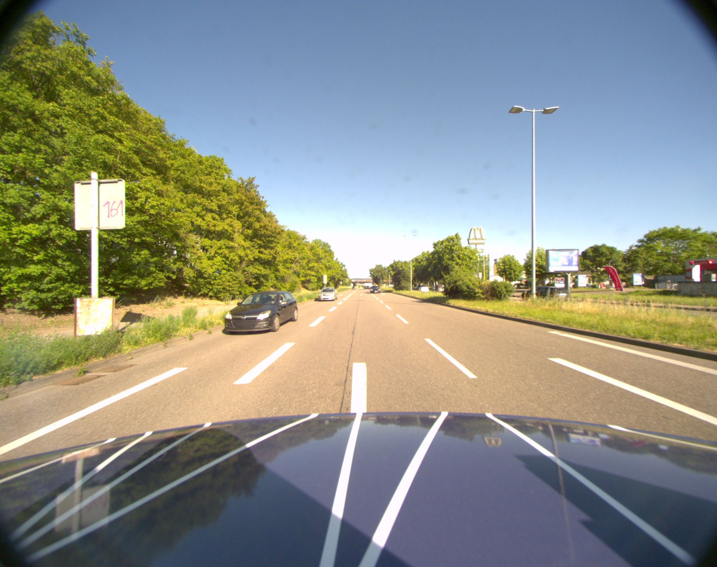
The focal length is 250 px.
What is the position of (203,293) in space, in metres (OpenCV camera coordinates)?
(-10.61, 0.46, 17.10)

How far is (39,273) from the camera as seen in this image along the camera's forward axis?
8.09 meters

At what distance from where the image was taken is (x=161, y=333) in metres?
6.83

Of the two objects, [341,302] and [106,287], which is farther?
[341,302]

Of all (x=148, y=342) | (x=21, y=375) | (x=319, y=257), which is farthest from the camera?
(x=319, y=257)

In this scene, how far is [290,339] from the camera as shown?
829cm

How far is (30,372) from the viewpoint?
13.5 ft

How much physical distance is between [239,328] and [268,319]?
0.92 meters

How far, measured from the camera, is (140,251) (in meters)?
11.4

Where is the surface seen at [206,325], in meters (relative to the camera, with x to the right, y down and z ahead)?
(-5.23, 1.33, 8.60)

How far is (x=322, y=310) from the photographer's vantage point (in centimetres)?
1717

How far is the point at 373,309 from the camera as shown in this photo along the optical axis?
55.1 feet

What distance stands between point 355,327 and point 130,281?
10.2 m

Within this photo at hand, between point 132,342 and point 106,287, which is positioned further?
point 106,287

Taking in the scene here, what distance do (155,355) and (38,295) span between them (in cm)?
589

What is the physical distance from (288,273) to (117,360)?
3042 centimetres

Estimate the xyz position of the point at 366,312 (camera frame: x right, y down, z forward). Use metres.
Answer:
(0.40, 1.59, 15.59)

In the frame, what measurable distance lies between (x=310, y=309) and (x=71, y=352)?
13.8 metres

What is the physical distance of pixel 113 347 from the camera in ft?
18.2

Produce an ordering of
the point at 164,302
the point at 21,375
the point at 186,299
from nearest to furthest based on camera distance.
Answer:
the point at 21,375, the point at 164,302, the point at 186,299

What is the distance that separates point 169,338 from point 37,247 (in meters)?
5.93

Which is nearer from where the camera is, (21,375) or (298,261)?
(21,375)

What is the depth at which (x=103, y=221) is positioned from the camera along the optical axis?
601 centimetres
